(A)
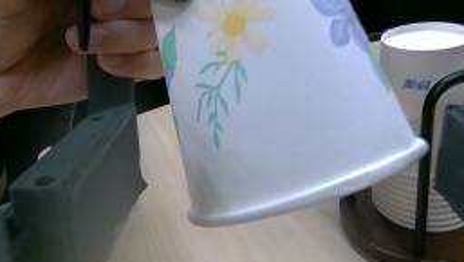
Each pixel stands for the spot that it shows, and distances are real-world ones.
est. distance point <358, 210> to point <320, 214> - 3 centimeters
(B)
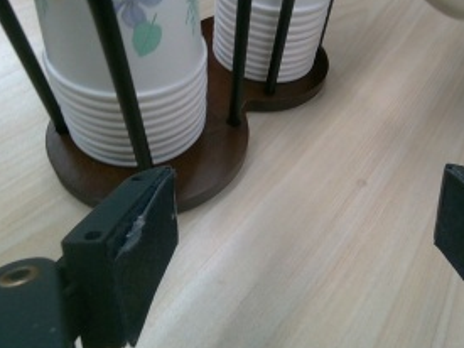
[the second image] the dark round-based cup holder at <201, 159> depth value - 20 centimeters
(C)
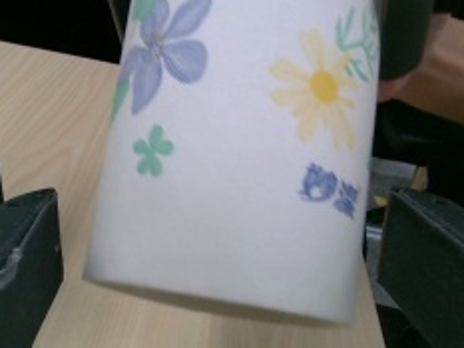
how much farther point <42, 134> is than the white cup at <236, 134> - 28 centimeters
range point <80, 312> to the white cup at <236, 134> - 19 centimeters
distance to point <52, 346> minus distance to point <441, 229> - 13 centimeters
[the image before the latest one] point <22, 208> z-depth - 19 centimeters
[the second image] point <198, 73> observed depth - 17 centimeters
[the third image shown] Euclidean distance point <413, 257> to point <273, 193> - 3 centimeters
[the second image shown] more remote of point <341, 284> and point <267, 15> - Point <267, 15>
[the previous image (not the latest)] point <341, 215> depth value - 20 centimeters
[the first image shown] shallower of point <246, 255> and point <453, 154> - Point <453, 154>
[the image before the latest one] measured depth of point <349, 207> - 20 centimeters
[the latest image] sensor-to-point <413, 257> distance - 9 centimeters
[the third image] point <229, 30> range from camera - 9 centimeters
